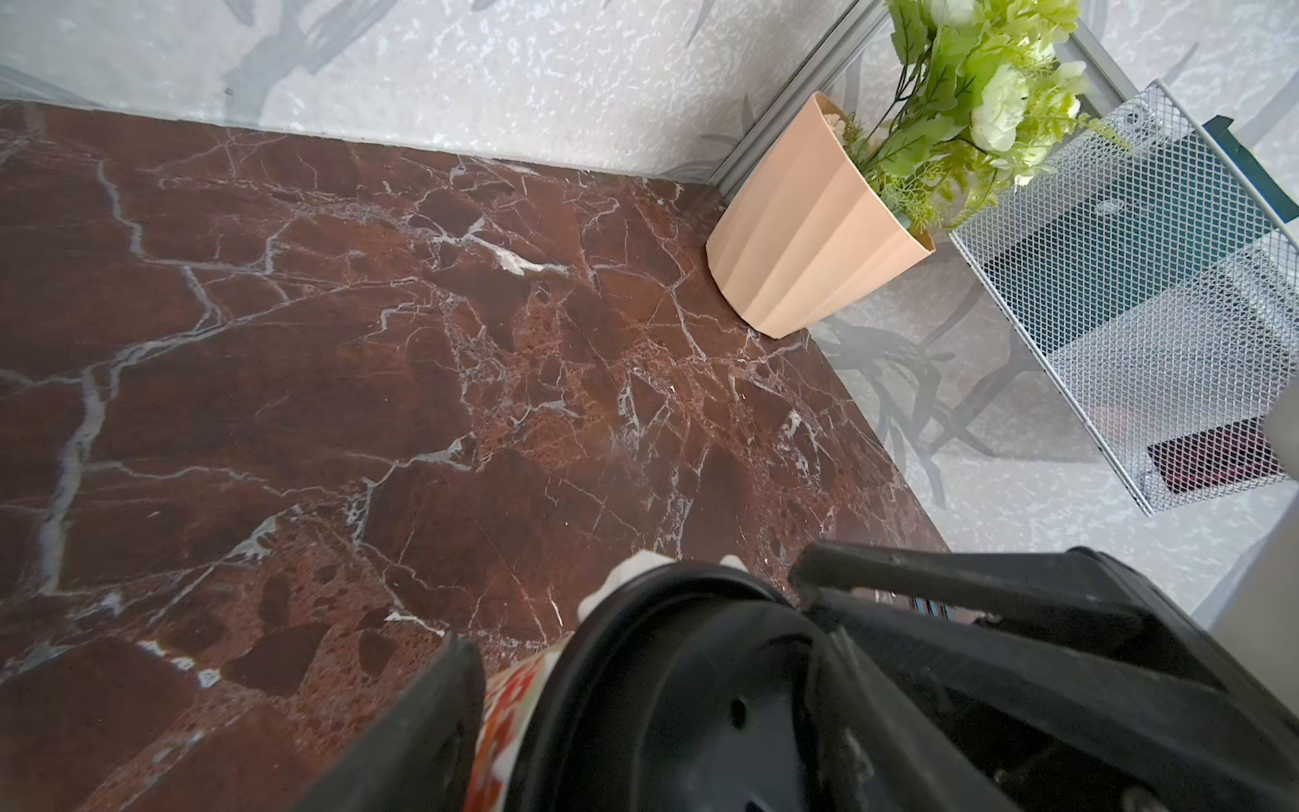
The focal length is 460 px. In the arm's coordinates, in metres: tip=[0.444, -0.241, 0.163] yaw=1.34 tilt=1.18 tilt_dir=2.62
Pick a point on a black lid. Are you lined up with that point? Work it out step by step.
Black lid: at (701, 676)
Spot straight below the gripper: (647, 662)
Offset right in the image: about -0.003 m
Offset up in the image: about -0.005 m
Image right, in the arm's axes = (cos(yaw), sin(yaw)) = (cos(1.34), sin(1.34)) = (0.229, 0.973)
Image up, in the arm's axes = (-sin(yaw), cos(yaw)) = (-0.973, 0.229)
Move = offset right * image right + offset up * image up = -0.003 * (0.229, 0.973) + (-0.005) * (-0.973, 0.229) = (0.004, -0.004) m
Goal = tip + move = (0.444, -0.241) + (0.004, -0.004) = (0.448, -0.245) m
Distance to move = sqrt(0.004^2 + (-0.004)^2) = 0.006 m
Lined up (within 0.02 m)? 0.006 < 0.02, so yes
